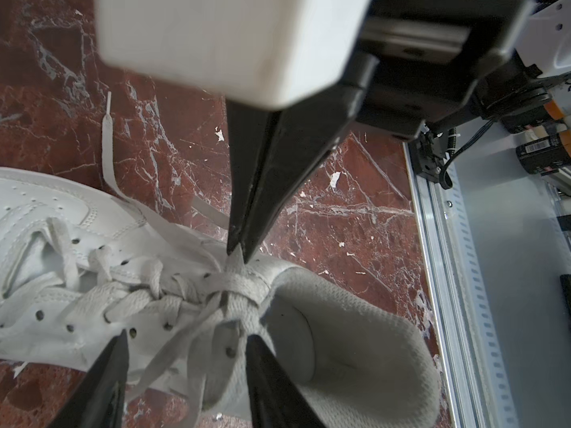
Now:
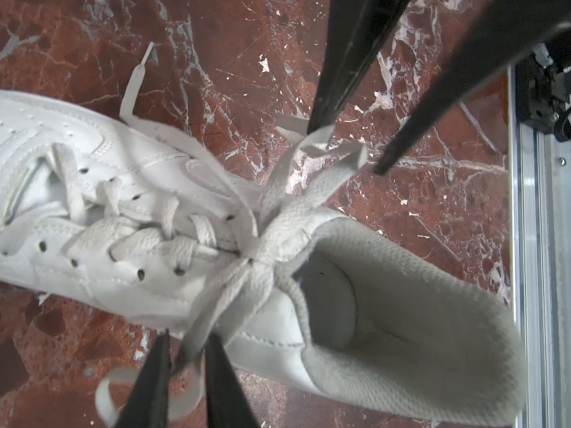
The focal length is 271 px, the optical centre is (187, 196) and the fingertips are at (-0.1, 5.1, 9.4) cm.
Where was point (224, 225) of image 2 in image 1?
[202, 282]
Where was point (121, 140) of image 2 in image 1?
[104, 208]
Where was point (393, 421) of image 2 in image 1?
out of view
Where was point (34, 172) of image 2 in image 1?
[30, 246]
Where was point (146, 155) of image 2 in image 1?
[128, 222]
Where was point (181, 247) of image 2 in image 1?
[169, 304]
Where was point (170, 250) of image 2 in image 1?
[159, 308]
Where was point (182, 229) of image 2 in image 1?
[168, 289]
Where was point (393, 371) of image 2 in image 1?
[346, 396]
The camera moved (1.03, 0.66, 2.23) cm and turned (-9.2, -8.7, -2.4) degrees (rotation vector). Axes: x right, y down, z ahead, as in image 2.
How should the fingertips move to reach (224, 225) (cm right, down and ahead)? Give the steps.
Match in image 1: (202, 282)
Lens distortion: small
With the camera's turn undone = (202, 282) rotated by (9.2, 8.7, 2.4) degrees = (240, 239)
Parallax in x = 240 - 224 = 16 px
Pixels from centre = 240 - 187 = 53 px
Depth = (focal length * move right - pixels from centre * move ahead) / parallax = (271 * 1.03 - 53 * 2.23) / 16 = (279.13 - 118.19) / 16 = 160.94 / 16 = 10.1 cm
Right of the camera = (x - centre x) * depth / focal length = (224 - 187) * 10.1 / 271 = 1.4 cm
Down from the camera = (y - centre y) * depth / focal length = (225 - 196) * 10.1 / 271 = 1.1 cm
Offset = (right, down, depth) - fingertips = (1.4, 1.1, 10.1) - (-0.1, 5.1, 9.4) = (1.5, -4.0, 0.7) cm
Between the fingers? no
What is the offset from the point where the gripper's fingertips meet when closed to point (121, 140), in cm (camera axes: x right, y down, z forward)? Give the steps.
Match in image 1: (104, 208)
Lens distortion: small
With the camera's turn undone = (104, 208) rotated by (9.2, 8.7, 2.4) degrees = (147, 162)
Parallax in x = 147 - 121 = 26 px
Pixels from centre = 147 - 187 = -40 px
Depth = (focal length * move right - pixels from centre * move ahead) / parallax = (271 * 1.03 - (-40) * 2.23) / 26 = (279.13 - (-89.2)) / 26 = 368.33 / 26 = 14.2 cm
Right of the camera = (x - centre x) * depth / focal length = (121 - 187) * 14.2 / 271 = -3.5 cm
Down from the camera = (y - centre y) * depth / focal length = (140 - 196) * 14.2 / 271 = -2.9 cm
Offset = (right, down, depth) - fingertips = (-3.5, -2.9, 14.2) - (-0.1, 5.1, 9.4) = (-3.4, -8.0, 4.8) cm
Between the fingers? no
